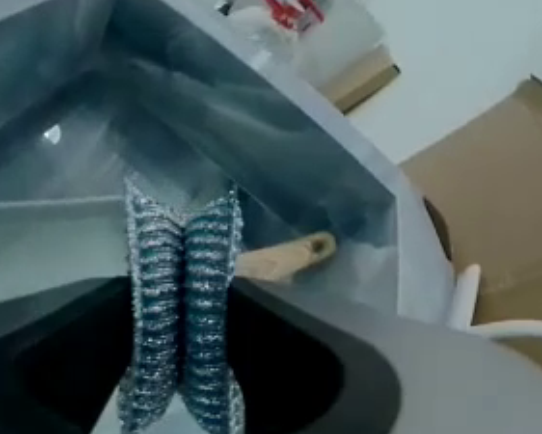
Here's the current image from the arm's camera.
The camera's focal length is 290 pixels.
The scrubber located at (180,313) appears at a camera distance of 0.104 m.
In this image, the depth of the spot at (255,108) is roughly 0.257 m.
The spot at (269,56) lies at roughly 0.250 m from the camera.
Measured in 3D, the distance from the spot at (269,56) to the scrubber located at (180,313) is 0.238 m.
Relative to the camera, the spot at (45,29) sits at a depth of 0.133 m.
The spot at (282,37) lies at roughly 0.662 m from the camera.
The spot at (172,298) appears at a camera distance of 0.101 m.
Going straight from the spot at (134,272) to the spot at (45,29) covers 0.188 m.
